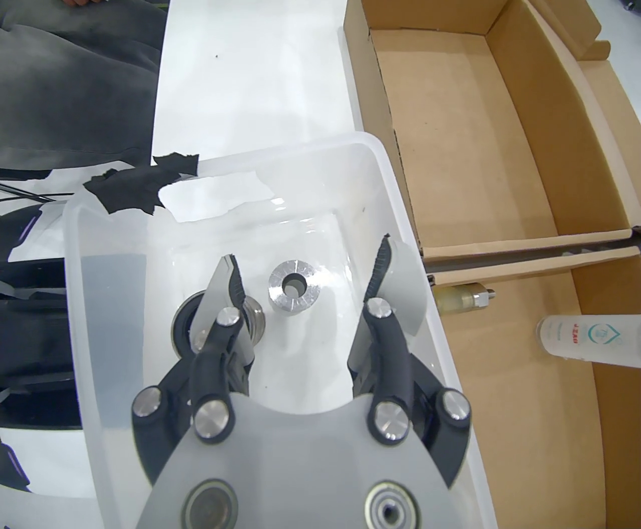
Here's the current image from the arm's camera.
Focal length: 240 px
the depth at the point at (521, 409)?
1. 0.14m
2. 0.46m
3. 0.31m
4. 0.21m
4
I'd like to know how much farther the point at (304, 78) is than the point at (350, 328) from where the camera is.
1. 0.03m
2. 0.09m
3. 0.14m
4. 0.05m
4
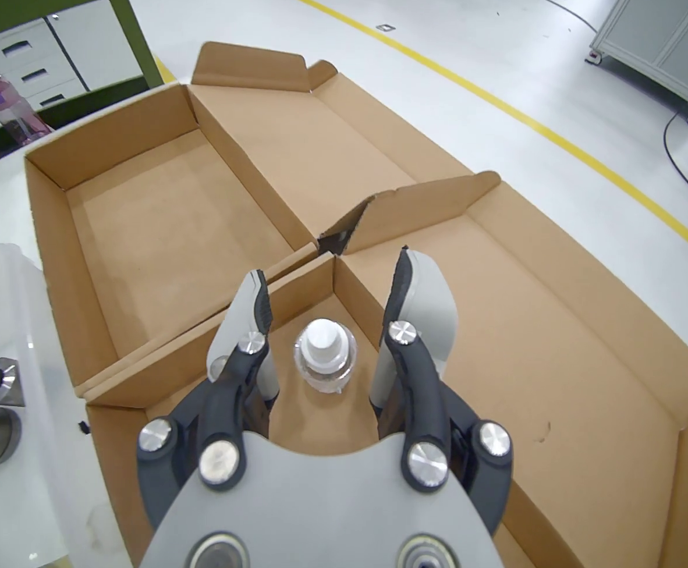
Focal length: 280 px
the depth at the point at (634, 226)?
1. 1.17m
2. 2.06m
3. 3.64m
1
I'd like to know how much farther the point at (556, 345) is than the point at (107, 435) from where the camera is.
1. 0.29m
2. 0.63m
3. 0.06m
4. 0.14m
3
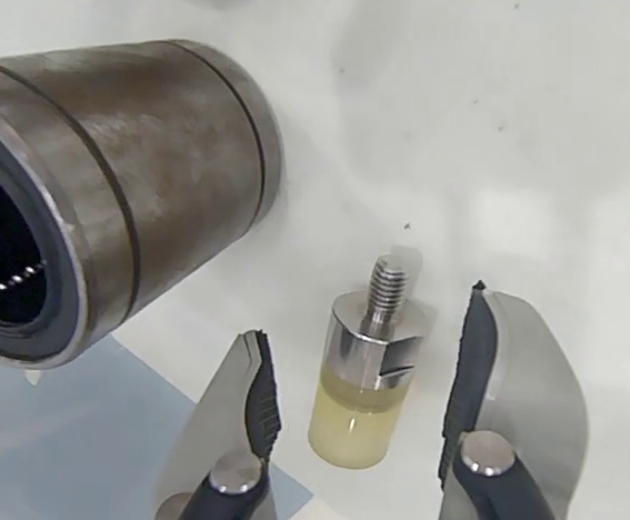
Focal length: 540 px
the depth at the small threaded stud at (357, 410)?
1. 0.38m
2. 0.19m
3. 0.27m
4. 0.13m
4
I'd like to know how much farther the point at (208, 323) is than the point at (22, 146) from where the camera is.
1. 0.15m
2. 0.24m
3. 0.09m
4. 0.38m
3
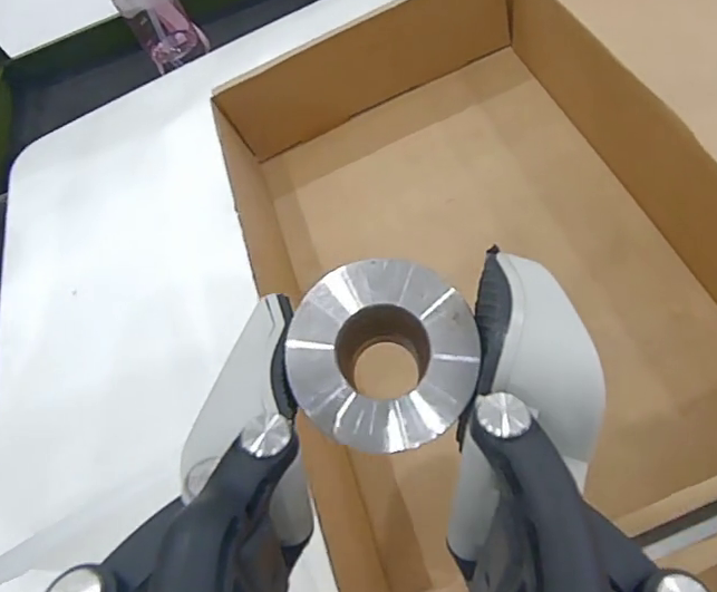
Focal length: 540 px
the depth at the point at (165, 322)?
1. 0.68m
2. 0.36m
2
